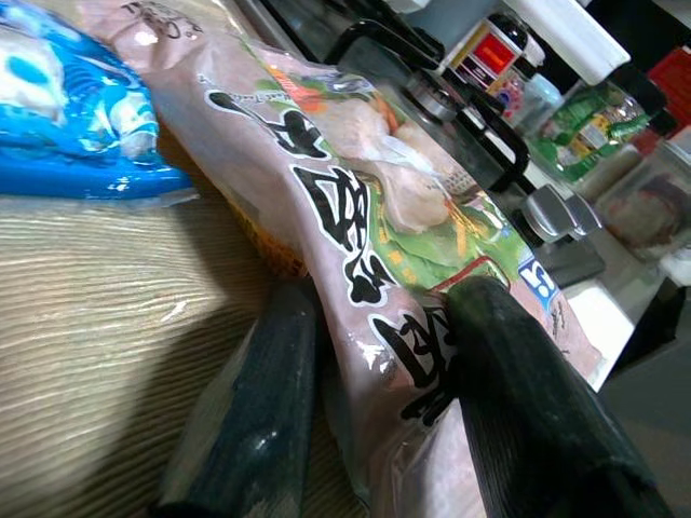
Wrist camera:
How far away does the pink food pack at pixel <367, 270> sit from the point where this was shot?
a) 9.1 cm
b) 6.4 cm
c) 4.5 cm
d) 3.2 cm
a
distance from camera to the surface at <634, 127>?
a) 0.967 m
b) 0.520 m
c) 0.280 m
b
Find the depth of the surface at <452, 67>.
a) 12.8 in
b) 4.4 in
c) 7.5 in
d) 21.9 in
d
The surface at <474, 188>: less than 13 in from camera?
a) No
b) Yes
b
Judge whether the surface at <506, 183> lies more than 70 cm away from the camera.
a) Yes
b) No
b
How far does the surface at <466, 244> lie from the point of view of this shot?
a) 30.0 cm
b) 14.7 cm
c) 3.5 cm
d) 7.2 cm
b
